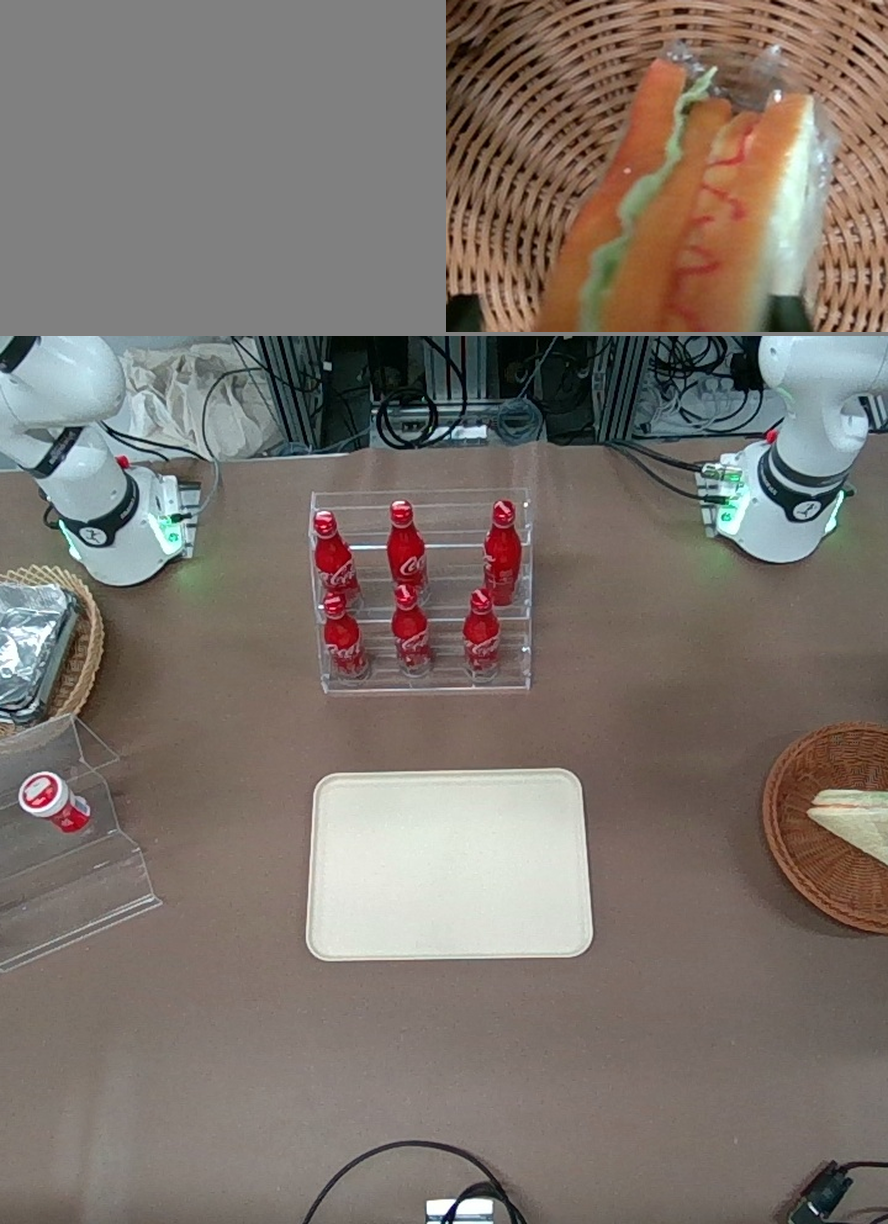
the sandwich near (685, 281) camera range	5.7 in
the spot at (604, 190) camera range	6.9 in
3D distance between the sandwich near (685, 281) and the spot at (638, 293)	0.4 in
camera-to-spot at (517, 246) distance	9.4 in
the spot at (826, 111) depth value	8.7 in
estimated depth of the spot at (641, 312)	5.5 in
